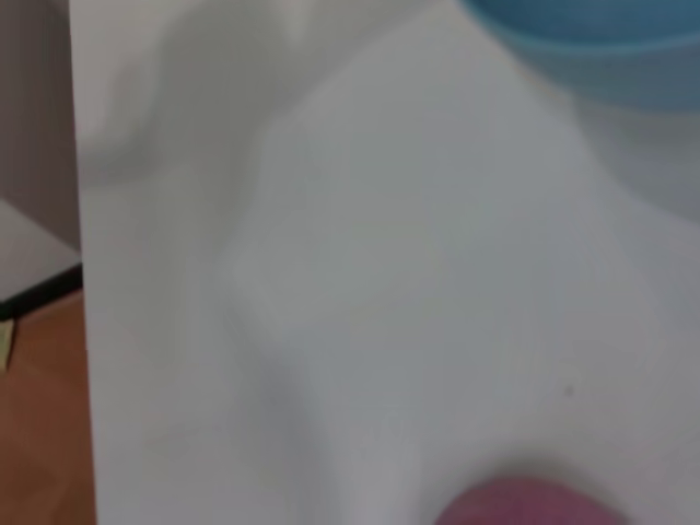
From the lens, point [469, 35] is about 36.0 cm away.
